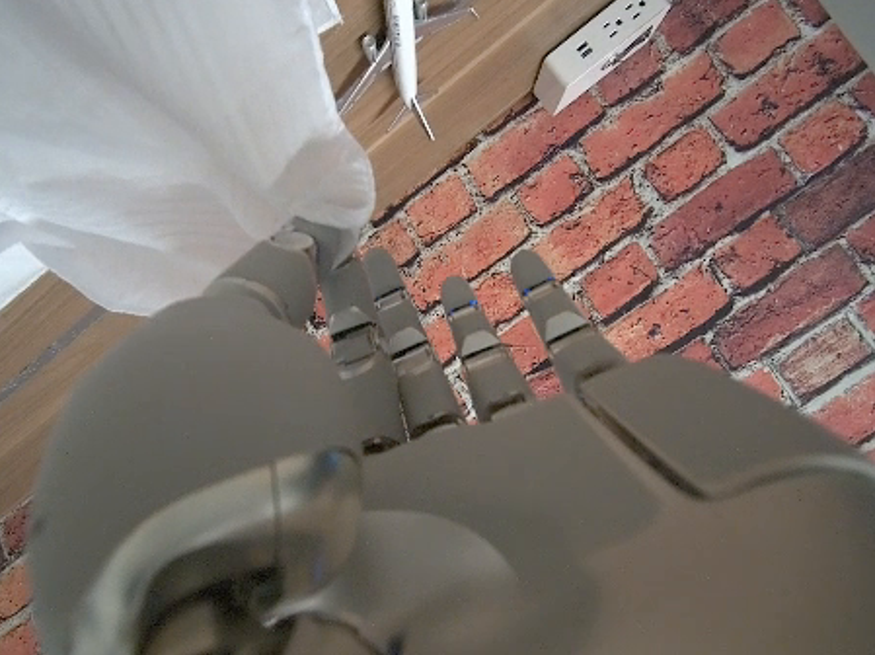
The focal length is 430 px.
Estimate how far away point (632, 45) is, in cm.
52.0
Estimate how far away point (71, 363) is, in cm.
42.0
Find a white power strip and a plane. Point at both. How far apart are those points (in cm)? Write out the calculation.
White power strip: at (614, 34), depth: about 50.0 cm
Plane: at (386, 51), depth: about 30.4 cm
Gap in the image plane: about 29.9 cm
Depth gap = 50.0 - 30.4 = 19.6 cm
Straight-line distance = sqrt(gap in the image plane^2 + depth gap^2) = sqrt(29.9^2 + 19.6^2) = 35.8 cm
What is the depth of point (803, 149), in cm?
53.9
